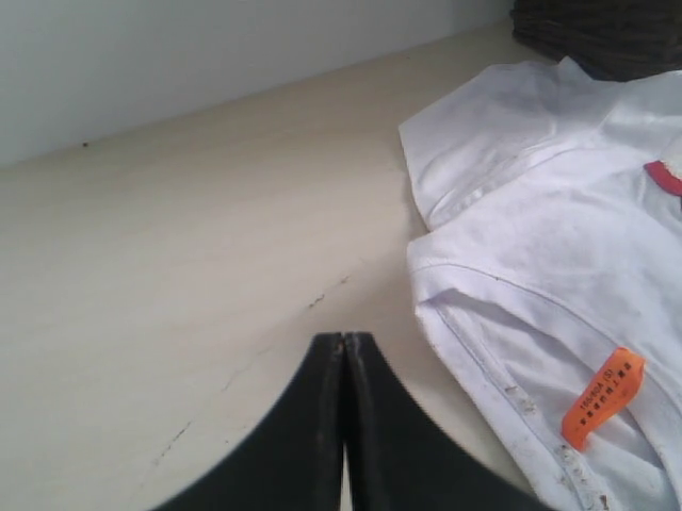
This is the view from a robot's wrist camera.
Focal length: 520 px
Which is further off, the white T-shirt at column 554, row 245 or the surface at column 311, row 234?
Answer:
surface at column 311, row 234
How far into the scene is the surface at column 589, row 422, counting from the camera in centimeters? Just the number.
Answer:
23.7
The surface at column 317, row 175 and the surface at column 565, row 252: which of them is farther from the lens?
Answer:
surface at column 317, row 175
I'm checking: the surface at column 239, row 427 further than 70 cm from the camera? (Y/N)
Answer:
N
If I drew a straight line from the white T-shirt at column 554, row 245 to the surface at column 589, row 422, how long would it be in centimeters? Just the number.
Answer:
11.1
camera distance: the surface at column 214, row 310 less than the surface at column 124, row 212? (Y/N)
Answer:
Y
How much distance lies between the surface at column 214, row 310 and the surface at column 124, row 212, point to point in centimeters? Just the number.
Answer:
17.3
